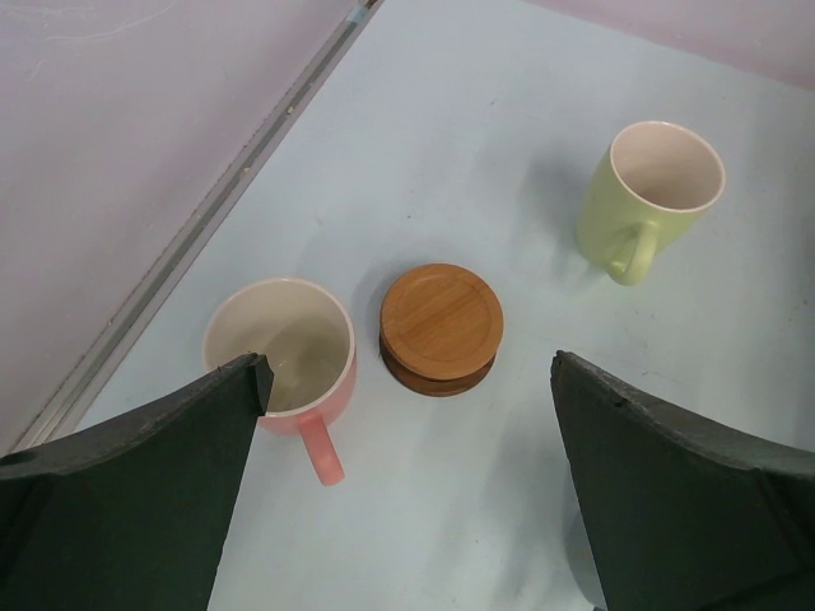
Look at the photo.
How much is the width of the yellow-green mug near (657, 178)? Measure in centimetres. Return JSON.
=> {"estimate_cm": 7.7}
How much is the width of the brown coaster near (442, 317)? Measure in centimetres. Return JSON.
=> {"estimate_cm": 8.7}
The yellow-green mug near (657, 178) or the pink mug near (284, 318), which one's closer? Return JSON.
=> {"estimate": "pink mug"}
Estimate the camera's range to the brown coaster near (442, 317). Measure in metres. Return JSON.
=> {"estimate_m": 0.362}
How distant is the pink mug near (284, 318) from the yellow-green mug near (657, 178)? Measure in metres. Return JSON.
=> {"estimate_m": 0.300}
